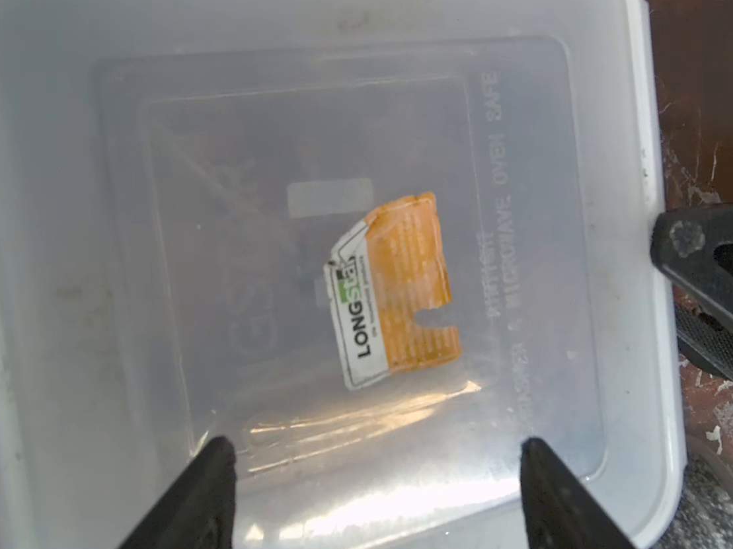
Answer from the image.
How far across, left or right, is the torn orange sticker seen at <404, 259> from the jaws in cm?

Right: 0.7 cm

In the direction the gripper is pointing, how far off is the torn orange sticker seen at <404, 259> in cm?

Roughly 5.9 cm

How much should the hand move up or down, in its own frame, to line up with the torn orange sticker seen at <404, 259> in cm?

Up: 1.0 cm

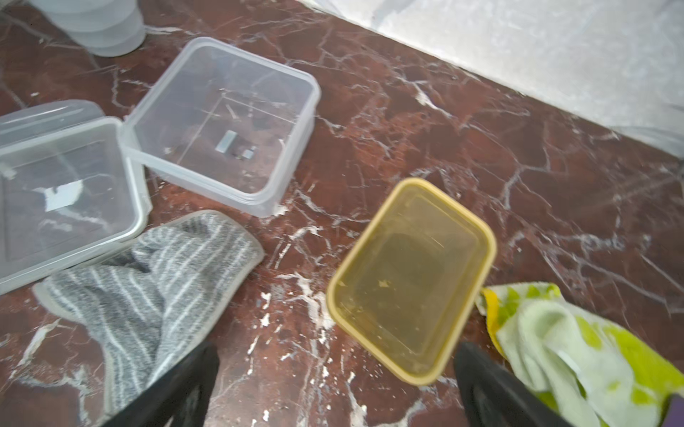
How far across, left or right, is the grey striped cloth seen at <148, 300> from the jaws in cm?

Left: 16.8 cm

In the direction the gripper is pointing, how far off is the grey striped cloth seen at <148, 300> in cm?

Roughly 9.8 cm

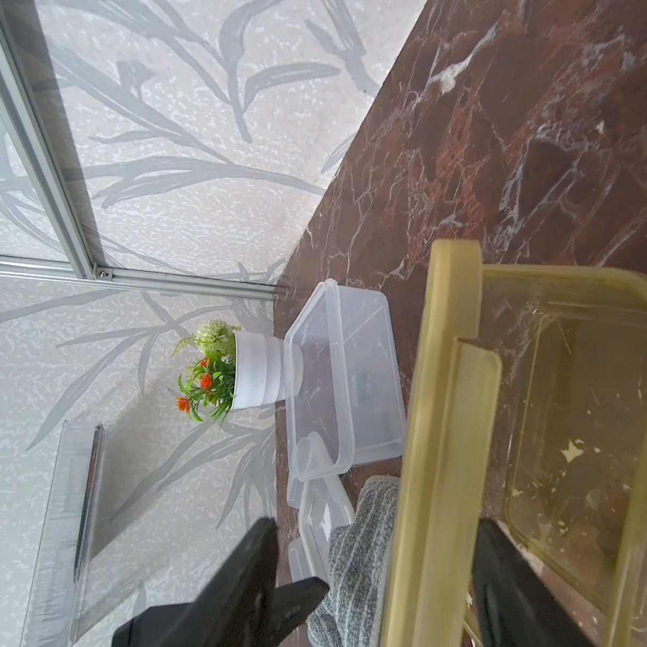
How far across, left or right, is the grey striped cloth seen at <344, 623> from the jaws in cm?

Left: 2.0 cm

In the direction the gripper is pointing, how far off is the grey striped cloth seen at <344, 623> in cm?

Roughly 8.9 cm

